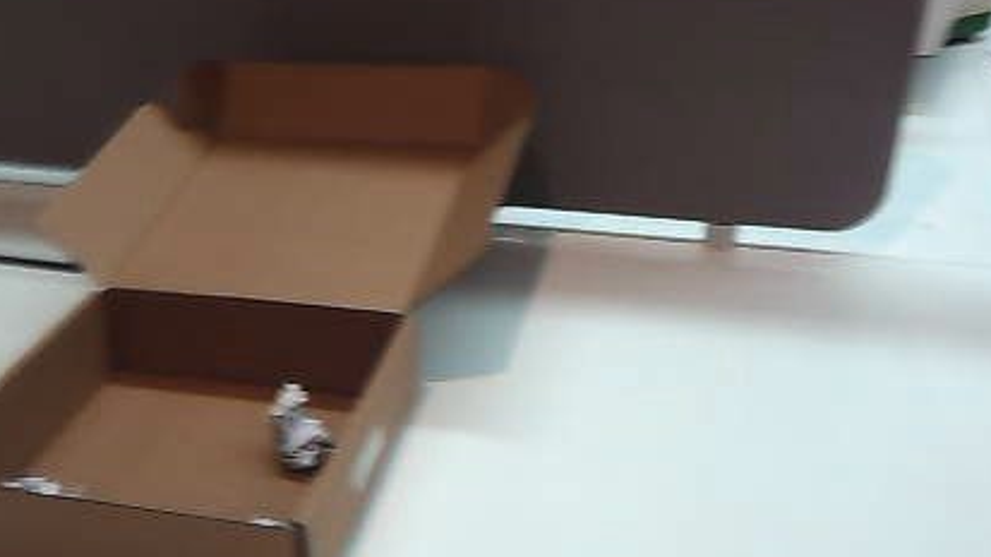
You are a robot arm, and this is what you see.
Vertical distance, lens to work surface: 377 mm
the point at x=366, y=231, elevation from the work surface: 70 mm
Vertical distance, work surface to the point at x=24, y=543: 28 mm
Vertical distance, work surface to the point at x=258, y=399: 0 mm
